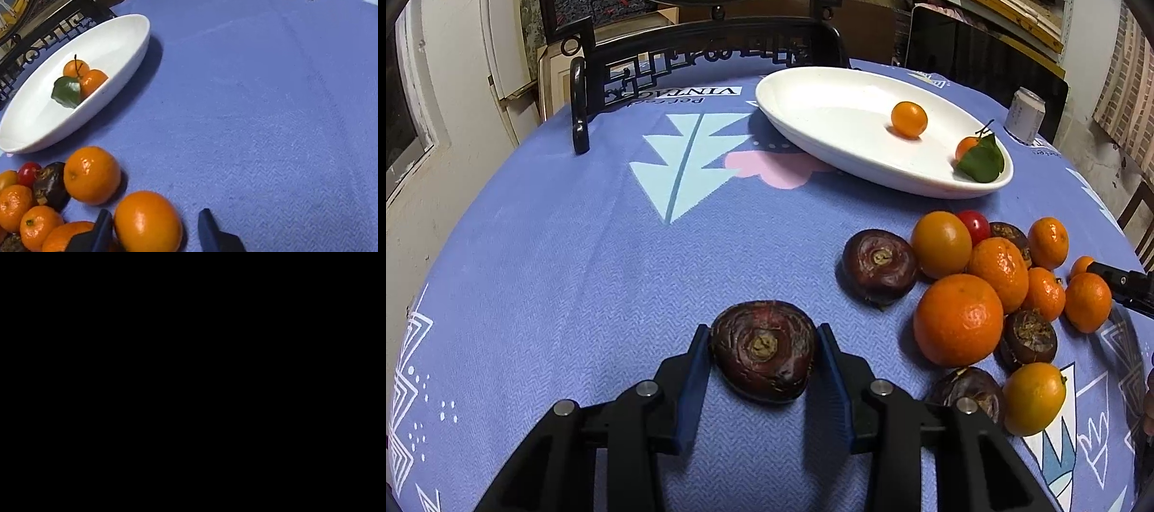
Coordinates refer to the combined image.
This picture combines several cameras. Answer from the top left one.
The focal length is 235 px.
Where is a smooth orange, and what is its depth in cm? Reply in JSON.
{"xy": [149, 226], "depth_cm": 10.8}
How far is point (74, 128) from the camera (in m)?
0.206
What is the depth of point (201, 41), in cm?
23.2
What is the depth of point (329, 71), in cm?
13.4
